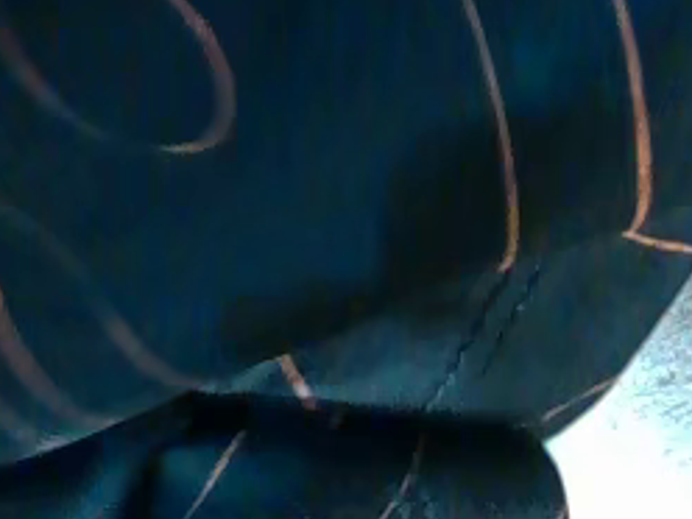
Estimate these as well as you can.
Question: quick check: the spot at pixel 85,76 or the spot at pixel 85,500 closer to cam?
Answer: Pretty sure it's the spot at pixel 85,76.

Question: Range to the spot at pixel 168,509 (cm)? No need to be exact.
Answer: It's roughly 12cm from the lens.

Question: From where this photo was taken, how far away is the spot at pixel 598,294 (cm)? No need to be exact.
Answer: The spot at pixel 598,294 sits about 12cm away.

Question: Guess how far the spot at pixel 634,375 is from the lens. (in cm) No need to be exact.
Answer: I'd estimate 12cm.

